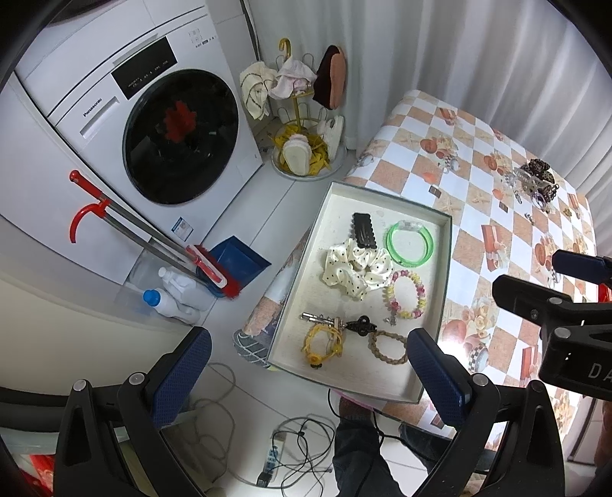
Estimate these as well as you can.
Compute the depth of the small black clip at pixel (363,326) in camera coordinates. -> roughly 296 millimetres
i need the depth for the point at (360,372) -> roughly 293 millimetres
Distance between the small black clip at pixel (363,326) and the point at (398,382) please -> roughly 101 millimetres
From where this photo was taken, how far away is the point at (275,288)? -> roughly 357 millimetres
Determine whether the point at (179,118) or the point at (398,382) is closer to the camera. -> the point at (398,382)
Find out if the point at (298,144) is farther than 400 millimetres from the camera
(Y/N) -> Y
